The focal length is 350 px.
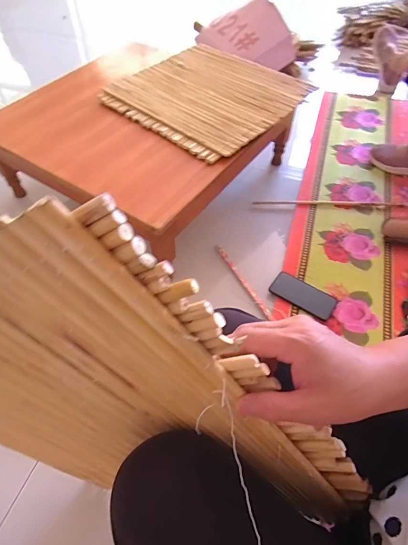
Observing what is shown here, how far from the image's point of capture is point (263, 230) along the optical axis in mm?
1115

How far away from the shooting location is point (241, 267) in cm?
113.9

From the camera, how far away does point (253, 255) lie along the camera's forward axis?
3.713ft

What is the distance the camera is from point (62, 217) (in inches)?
6.67

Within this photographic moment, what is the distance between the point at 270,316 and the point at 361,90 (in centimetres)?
131.7

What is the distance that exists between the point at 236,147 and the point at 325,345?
0.736 meters

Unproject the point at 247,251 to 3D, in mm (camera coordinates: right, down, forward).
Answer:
(138, -63, 1132)

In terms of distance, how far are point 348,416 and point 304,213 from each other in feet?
2.945

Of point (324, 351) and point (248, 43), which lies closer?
point (324, 351)

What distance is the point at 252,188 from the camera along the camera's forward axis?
135.8cm

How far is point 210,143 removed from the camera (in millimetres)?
901

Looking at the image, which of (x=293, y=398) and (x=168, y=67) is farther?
(x=168, y=67)

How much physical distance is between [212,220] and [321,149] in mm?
504

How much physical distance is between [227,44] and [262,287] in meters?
0.977

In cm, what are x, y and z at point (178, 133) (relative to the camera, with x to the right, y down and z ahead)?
(-6.5, -35.2, 92.9)

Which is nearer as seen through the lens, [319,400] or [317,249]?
[319,400]

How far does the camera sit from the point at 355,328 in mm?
855

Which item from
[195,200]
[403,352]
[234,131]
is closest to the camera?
[403,352]

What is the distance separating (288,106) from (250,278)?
1.632 feet

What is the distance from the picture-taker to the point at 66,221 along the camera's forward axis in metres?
0.171

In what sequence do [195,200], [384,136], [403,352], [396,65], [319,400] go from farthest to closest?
1. [396,65]
2. [384,136]
3. [195,200]
4. [403,352]
5. [319,400]

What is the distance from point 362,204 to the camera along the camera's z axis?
43.83 inches

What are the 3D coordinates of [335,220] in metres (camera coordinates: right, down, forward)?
(0.390, -0.151, 1.065)
